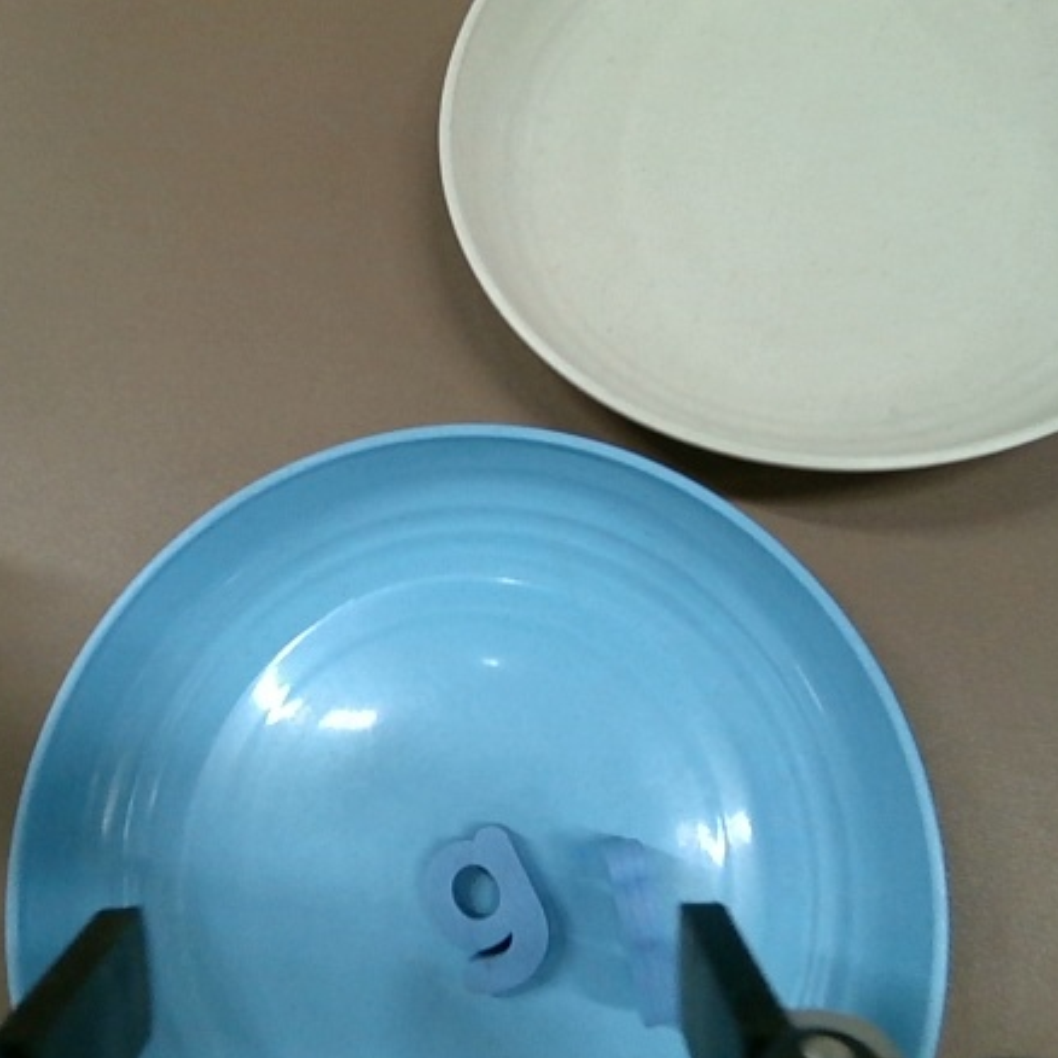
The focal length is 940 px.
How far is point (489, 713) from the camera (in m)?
0.224
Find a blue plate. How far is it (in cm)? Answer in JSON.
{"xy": [436, 636], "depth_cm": 23.0}
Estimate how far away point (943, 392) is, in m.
0.223
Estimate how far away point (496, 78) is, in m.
0.255
